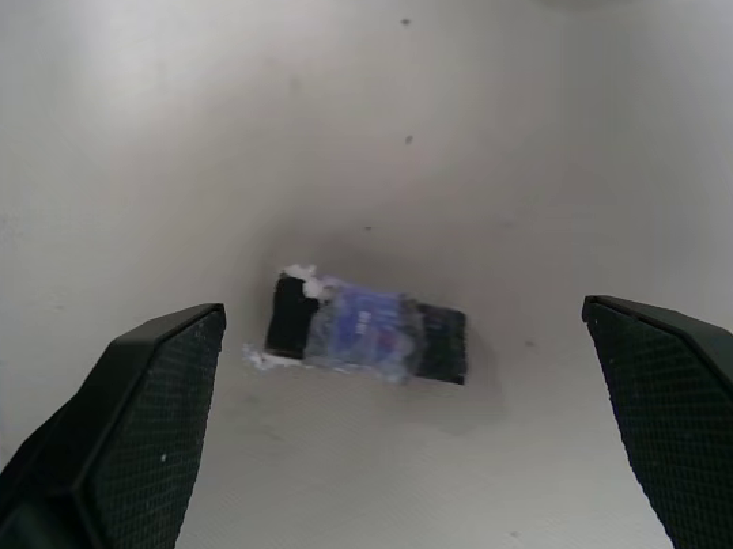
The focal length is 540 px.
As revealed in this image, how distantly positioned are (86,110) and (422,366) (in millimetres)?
89

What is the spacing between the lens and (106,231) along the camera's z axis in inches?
4.37

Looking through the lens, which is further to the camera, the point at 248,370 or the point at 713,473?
the point at 248,370

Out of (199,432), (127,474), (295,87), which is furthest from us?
(295,87)

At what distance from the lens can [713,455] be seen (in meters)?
0.066

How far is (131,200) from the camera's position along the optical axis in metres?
0.114

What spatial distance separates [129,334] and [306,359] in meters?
0.032

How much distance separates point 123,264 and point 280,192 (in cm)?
3.6

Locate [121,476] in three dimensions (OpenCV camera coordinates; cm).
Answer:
(-2.8, 2.3, 6.1)

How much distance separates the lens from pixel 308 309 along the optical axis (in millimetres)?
101

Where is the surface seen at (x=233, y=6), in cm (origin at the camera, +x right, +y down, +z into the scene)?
(-3.0, -6.0, 11.8)

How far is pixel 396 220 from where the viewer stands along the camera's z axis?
0.114m

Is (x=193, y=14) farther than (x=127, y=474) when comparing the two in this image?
Yes

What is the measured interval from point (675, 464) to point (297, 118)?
0.307 feet

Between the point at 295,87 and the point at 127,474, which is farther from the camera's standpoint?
the point at 295,87

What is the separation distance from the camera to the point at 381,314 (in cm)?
10.3

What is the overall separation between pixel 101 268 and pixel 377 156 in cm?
6.3

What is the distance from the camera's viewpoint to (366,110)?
0.117m

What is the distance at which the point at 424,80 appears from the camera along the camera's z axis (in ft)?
0.388

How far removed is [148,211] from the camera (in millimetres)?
114

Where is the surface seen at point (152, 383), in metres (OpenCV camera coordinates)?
(-0.027, 0.014, 0.068)

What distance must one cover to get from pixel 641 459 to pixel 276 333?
0.211ft

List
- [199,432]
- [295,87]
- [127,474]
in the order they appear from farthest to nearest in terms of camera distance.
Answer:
[295,87], [199,432], [127,474]
